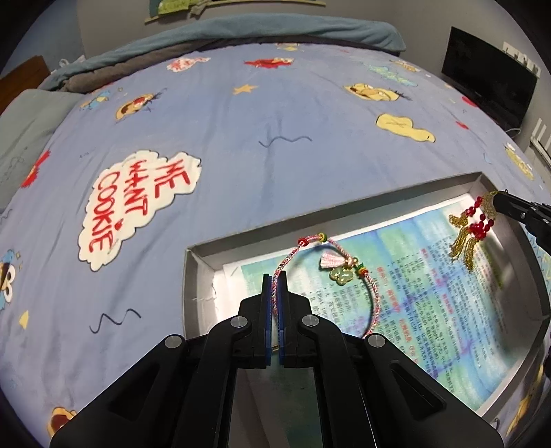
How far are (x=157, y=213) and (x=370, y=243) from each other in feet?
0.584

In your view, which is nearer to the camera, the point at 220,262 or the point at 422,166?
the point at 220,262

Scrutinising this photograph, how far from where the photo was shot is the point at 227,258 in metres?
0.135

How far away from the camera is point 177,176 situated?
19.2 centimetres

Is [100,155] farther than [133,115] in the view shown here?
No

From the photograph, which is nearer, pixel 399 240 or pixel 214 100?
pixel 399 240

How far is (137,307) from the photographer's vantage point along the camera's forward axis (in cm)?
12.3

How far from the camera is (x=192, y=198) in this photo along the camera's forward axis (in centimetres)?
17.6

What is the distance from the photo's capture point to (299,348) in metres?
0.068

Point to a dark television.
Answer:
(489, 83)

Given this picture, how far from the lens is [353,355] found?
0.212 ft

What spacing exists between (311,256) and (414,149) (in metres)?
0.202

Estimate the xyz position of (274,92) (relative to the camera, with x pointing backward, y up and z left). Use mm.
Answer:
(-300, 224, 1)

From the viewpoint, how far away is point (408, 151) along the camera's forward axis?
209 millimetres

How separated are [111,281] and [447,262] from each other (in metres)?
0.277

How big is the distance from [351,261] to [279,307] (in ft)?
0.225

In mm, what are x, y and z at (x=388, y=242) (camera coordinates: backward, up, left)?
(-146, -11, -86)

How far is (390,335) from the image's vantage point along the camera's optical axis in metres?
0.110
